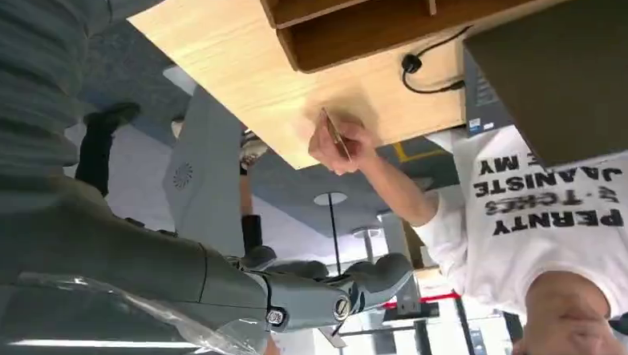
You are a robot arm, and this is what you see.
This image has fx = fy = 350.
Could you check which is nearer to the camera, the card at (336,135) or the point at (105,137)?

Should be the card at (336,135).

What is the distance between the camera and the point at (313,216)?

352.6 centimetres from the camera.

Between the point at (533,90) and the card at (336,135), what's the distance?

That's roughly 29.0 centimetres.

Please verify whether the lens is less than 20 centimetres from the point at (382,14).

No

